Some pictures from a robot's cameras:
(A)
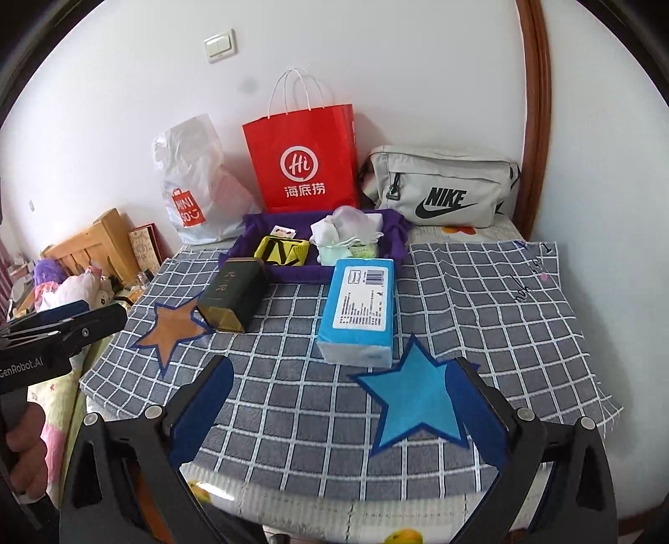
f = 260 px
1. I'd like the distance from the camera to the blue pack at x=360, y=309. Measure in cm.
I'd say 32.4 cm.
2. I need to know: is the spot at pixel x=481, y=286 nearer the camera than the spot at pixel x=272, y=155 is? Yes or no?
Yes
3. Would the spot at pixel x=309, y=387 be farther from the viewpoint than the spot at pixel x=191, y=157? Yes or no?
No
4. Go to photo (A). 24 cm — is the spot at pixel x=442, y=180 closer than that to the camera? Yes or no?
No
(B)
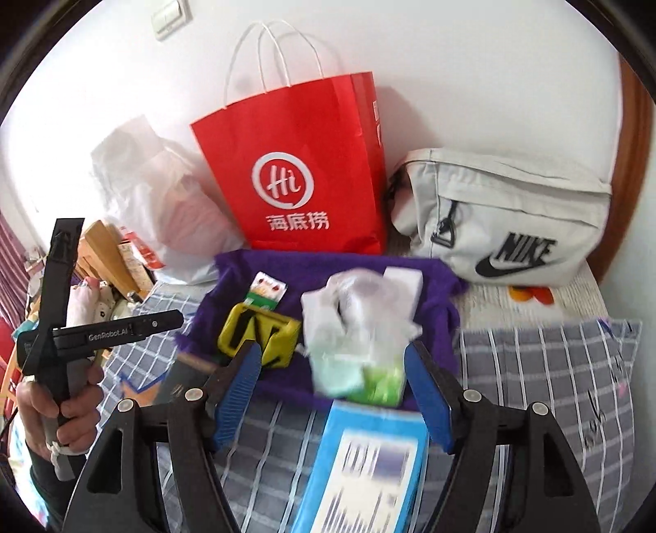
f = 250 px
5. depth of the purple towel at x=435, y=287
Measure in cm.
29.2 cm.
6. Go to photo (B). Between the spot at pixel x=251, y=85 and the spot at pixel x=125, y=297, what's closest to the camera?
The spot at pixel x=251, y=85, it seems.
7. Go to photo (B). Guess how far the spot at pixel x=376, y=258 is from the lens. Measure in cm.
Roughly 34.7 cm from the viewpoint.
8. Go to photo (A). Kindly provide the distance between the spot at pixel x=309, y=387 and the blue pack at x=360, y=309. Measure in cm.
Straight line: 12.0 cm.
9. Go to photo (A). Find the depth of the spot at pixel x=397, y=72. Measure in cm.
The camera is 44.6 cm from the spot at pixel x=397, y=72.
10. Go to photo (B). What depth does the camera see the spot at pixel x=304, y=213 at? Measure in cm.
33.5 cm from the camera.
